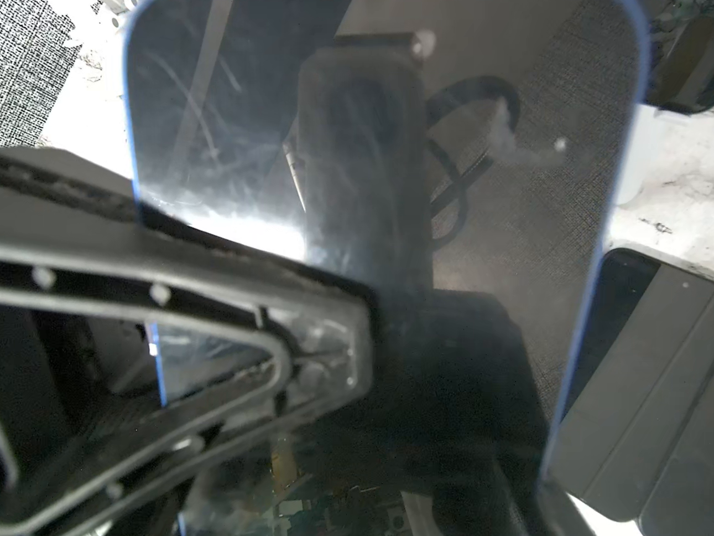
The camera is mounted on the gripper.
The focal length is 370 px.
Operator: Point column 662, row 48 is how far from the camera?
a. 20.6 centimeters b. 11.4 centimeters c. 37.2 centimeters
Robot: a
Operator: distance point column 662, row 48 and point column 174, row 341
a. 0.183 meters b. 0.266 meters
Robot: b
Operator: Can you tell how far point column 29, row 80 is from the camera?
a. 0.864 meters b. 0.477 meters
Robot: b
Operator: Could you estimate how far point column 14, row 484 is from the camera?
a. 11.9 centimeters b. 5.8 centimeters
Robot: b
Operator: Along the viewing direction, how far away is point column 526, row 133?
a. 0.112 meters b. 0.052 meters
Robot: b
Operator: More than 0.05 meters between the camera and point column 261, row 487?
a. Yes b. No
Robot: a
